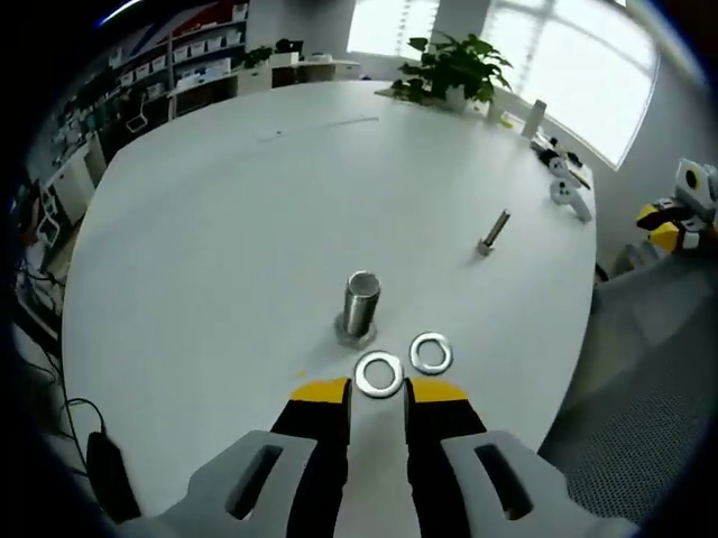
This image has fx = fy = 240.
point [498, 293] distance from lens - 224 mm.
point [181, 210] distance from lens - 231 mm.
3D dist point [498, 230] to point [213, 303] - 286 mm.
closer one (point [257, 211], point [213, 303]) - Point [213, 303].
point [227, 152] z-depth - 326 mm.
measured depth of point [232, 120] - 438 mm.
